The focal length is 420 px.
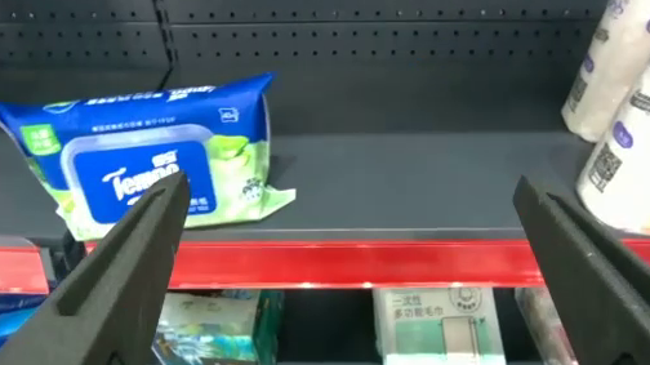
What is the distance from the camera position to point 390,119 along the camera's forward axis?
452mm

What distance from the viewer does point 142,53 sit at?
0.540m

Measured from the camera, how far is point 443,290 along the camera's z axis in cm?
63.9

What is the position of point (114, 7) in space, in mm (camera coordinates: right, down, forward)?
(-247, -205, 509)

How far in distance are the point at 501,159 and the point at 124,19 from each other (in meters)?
0.453

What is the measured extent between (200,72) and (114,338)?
1.641ft

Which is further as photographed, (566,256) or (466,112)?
(466,112)

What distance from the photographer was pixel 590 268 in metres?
0.095

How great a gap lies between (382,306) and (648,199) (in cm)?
39.5

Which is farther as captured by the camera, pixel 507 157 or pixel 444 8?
pixel 444 8

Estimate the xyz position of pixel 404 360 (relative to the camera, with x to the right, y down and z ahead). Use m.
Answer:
(0.112, 0.253, 0.595)

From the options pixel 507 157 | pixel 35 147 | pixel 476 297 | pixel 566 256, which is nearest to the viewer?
pixel 566 256

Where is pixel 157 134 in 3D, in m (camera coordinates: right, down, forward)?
(-0.116, -0.033, 0.300)

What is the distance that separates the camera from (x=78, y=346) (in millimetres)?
73

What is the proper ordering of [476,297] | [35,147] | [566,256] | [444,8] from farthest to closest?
[476,297], [444,8], [35,147], [566,256]

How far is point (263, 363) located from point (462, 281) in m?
0.337

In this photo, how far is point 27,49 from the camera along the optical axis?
21.16 inches

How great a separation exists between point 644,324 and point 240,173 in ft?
0.881

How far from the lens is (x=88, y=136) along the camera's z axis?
298 millimetres

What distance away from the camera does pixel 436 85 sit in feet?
1.662

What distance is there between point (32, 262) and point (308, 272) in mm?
211

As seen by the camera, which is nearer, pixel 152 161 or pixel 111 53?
pixel 152 161

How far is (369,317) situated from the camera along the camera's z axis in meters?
0.719
